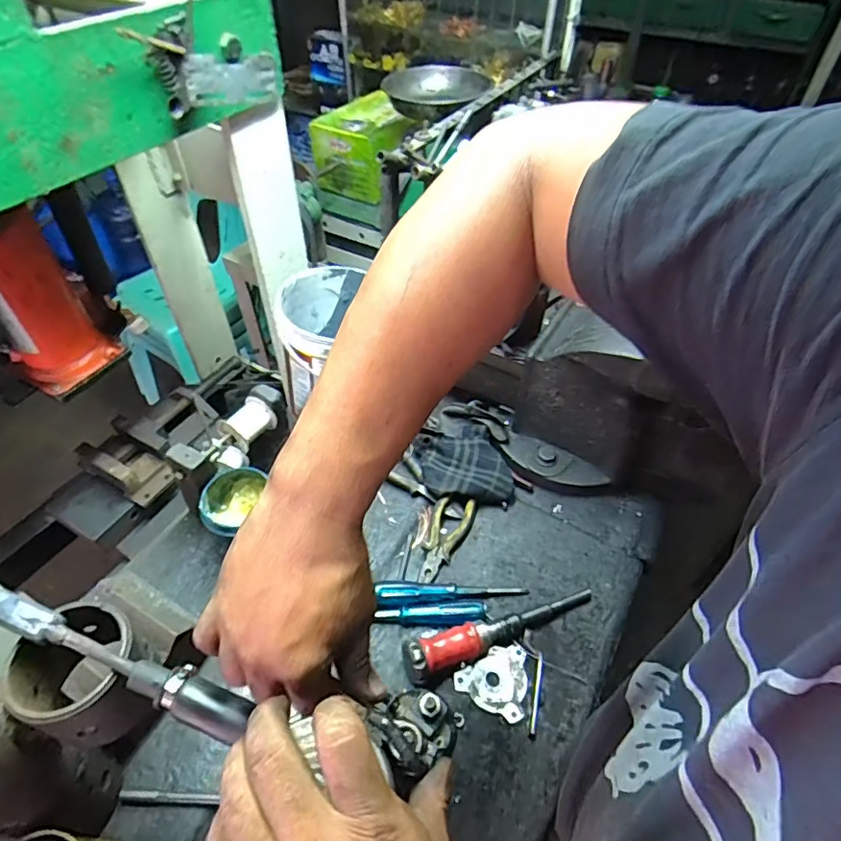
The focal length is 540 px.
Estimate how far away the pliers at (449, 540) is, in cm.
72.7
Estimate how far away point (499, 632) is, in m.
0.622
